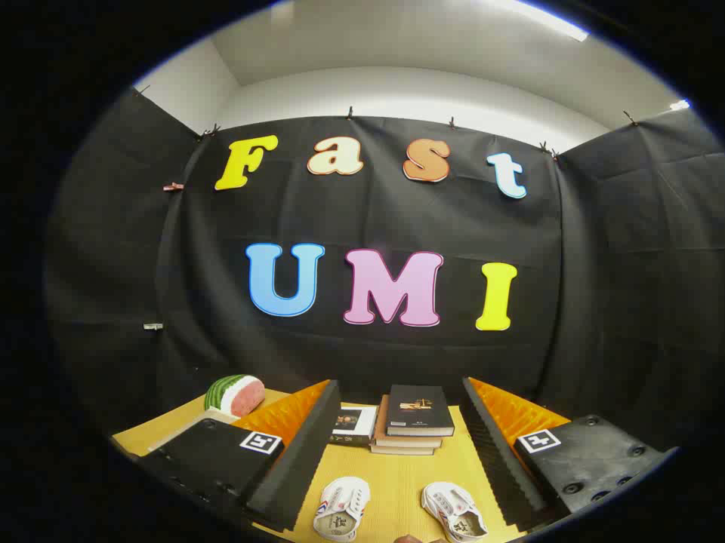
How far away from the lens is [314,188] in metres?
0.988

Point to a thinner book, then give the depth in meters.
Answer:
[353,423], 0.551 meters

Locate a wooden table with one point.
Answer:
(398,483)

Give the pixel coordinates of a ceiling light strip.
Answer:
[549,19]

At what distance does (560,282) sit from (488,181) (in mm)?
635

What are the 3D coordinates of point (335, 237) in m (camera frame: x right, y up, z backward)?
(-0.107, 0.153, -0.957)

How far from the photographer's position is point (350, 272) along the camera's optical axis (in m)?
0.936

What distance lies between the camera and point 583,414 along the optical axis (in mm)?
558

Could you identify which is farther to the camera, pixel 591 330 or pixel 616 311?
pixel 591 330

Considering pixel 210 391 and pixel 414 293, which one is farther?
pixel 414 293

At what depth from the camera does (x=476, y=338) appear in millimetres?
870

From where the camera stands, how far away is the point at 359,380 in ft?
2.907

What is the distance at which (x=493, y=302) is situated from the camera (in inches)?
34.69

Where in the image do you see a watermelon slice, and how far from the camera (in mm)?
[235,395], 577 mm

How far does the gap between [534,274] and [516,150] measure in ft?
2.473

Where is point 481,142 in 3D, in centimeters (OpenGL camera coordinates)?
(54.7, 74.3, -96.2)

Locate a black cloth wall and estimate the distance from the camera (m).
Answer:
(398,218), 0.940 m

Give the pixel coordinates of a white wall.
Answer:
(414, 90)

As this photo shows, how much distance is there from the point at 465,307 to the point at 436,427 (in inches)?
22.22

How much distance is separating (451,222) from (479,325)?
0.487m

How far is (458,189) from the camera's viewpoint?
94.2cm

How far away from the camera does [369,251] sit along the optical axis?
3.072 feet
